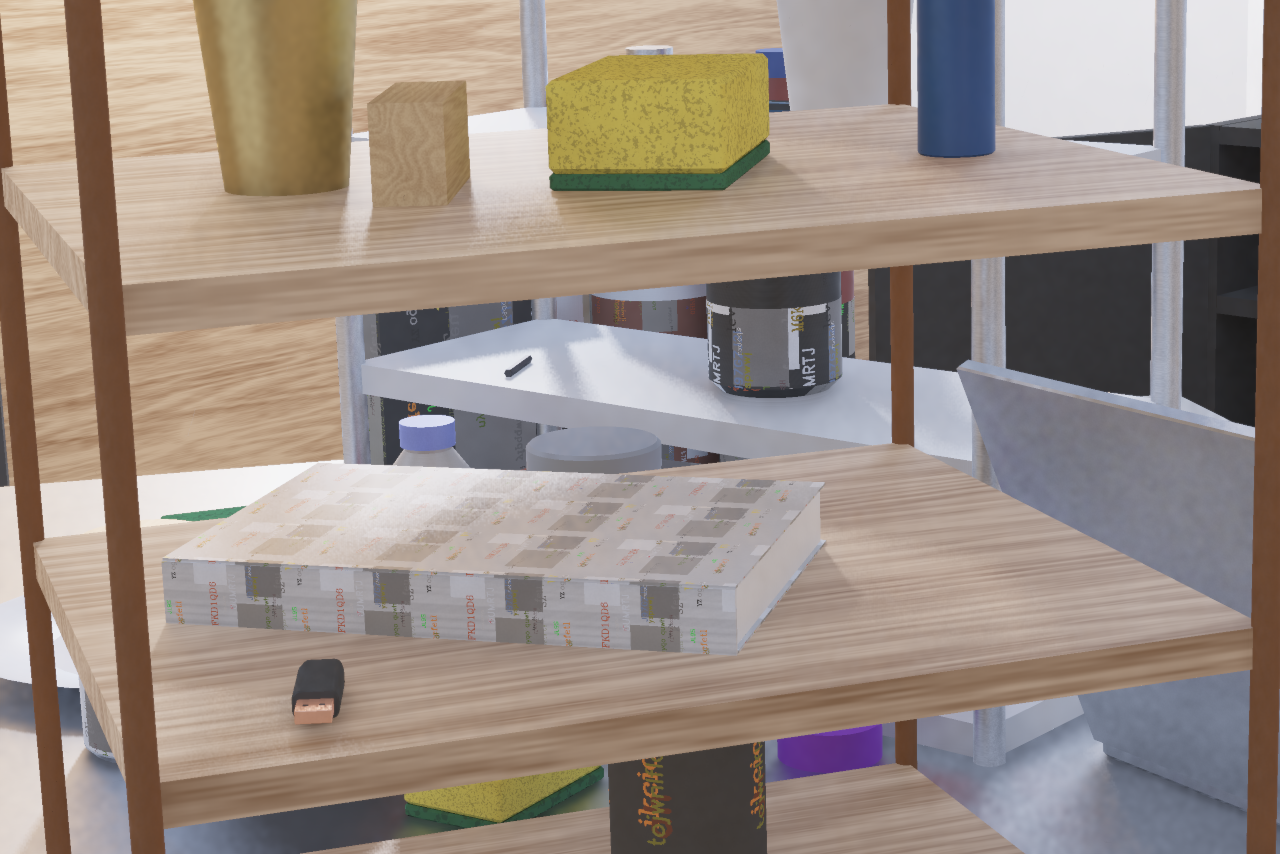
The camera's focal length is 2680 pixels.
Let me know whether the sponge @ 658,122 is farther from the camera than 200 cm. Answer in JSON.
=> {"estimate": false}
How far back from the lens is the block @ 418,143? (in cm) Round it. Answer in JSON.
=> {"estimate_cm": 93}
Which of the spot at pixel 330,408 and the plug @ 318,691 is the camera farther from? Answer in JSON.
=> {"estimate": "spot at pixel 330,408"}
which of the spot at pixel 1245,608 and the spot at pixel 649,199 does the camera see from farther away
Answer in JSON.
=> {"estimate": "spot at pixel 1245,608"}
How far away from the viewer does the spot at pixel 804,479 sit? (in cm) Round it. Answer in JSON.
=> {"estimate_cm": 117}
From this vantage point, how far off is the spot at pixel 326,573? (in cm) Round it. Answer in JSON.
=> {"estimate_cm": 97}
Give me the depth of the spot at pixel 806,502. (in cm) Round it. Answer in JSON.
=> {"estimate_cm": 104}
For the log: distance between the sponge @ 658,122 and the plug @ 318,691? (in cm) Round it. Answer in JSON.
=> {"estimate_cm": 23}
